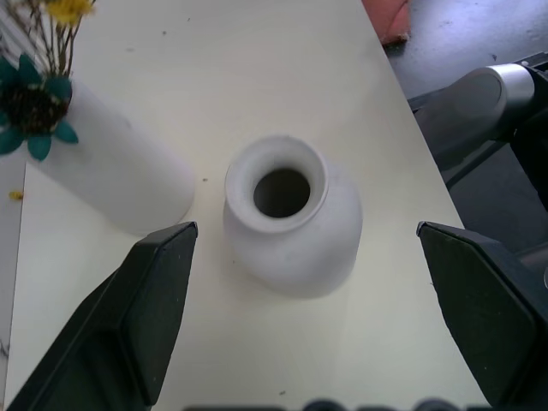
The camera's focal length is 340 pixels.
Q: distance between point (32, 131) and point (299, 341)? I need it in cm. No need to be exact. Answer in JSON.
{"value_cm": 21}
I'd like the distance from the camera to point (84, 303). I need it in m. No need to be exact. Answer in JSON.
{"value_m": 0.06}
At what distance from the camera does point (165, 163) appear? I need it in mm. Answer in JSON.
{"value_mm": 263}
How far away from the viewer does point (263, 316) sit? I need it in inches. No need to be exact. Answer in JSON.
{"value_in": 10}
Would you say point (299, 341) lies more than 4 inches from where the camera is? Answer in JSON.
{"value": true}
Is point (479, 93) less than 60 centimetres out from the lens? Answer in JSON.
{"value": true}
